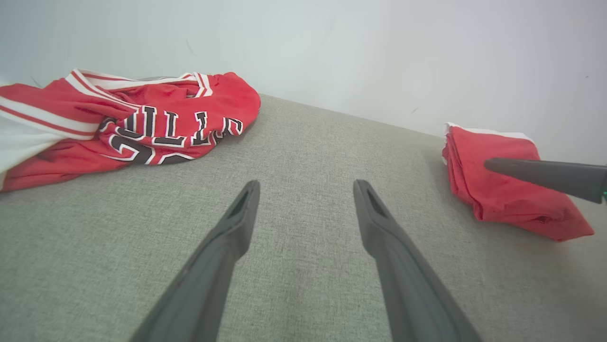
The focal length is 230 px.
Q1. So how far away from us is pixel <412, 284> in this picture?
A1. 6.3 cm

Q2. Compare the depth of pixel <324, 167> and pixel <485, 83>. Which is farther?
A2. pixel <485, 83>

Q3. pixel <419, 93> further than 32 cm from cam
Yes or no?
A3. yes

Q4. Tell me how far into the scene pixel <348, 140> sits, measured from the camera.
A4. 33.1 cm

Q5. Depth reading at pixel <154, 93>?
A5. 27.0 cm

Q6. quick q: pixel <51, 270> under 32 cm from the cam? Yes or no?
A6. yes

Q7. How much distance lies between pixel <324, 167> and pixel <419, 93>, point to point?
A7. 45.0 cm

